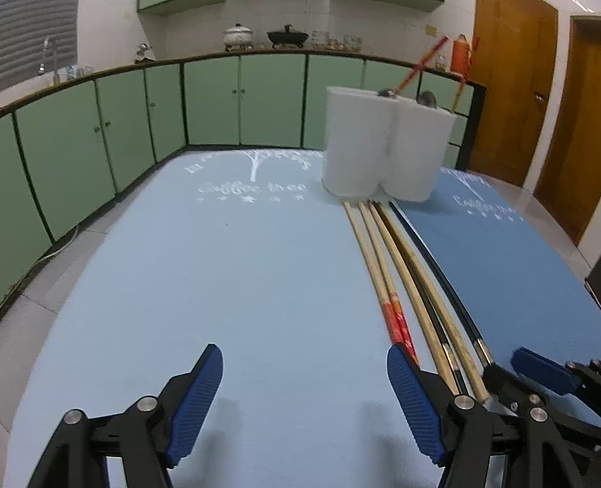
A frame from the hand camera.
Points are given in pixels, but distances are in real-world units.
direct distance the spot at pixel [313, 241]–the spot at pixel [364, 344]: 11.2 cm
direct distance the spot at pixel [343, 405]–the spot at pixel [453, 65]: 215.0 cm
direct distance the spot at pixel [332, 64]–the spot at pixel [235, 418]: 190.6 cm
